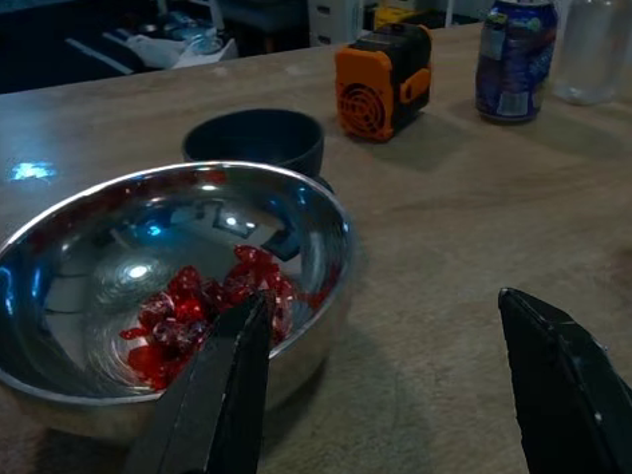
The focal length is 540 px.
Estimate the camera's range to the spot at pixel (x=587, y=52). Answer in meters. 0.475
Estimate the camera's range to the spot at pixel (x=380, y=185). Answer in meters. 0.399
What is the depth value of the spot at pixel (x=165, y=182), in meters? 0.283
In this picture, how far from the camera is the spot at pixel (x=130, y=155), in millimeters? 465
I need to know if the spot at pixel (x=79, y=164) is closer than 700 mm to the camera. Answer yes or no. yes
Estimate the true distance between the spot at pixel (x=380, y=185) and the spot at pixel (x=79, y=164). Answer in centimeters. 25.4
